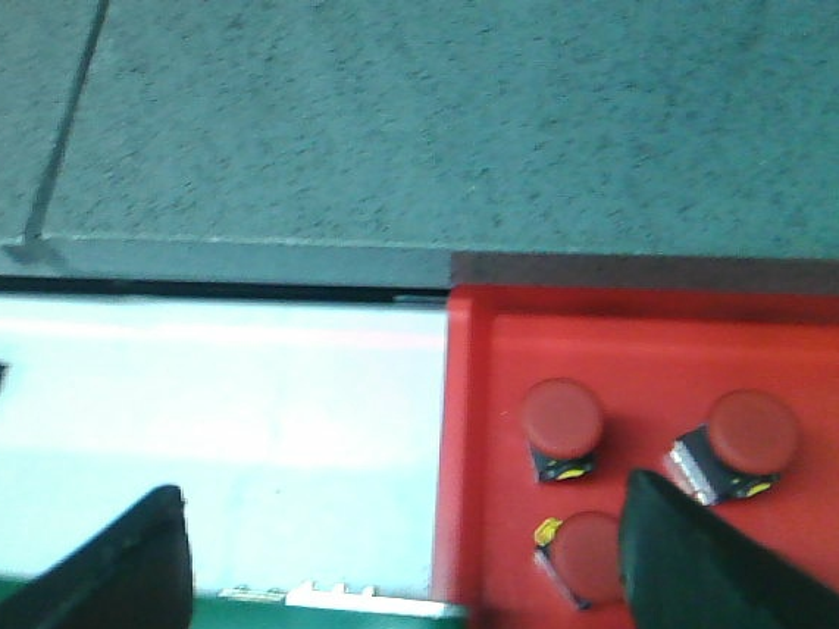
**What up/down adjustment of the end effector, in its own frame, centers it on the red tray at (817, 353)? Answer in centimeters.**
Move 7cm down.

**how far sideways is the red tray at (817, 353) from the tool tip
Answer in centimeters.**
Approximately 22cm to the right.

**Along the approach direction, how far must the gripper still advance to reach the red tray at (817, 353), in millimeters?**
Estimated 261mm.

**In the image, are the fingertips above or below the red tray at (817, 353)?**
In the image, the fingertips are below the red tray at (817, 353).

